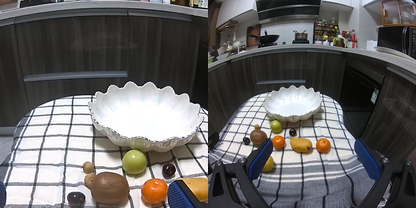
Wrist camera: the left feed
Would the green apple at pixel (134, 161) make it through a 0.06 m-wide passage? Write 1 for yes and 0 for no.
1
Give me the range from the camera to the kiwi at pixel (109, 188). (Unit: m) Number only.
0.293
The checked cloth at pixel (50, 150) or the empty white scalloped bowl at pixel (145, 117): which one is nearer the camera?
checked cloth
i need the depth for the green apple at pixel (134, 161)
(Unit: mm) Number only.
355
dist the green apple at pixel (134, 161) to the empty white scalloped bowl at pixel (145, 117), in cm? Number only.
21.6
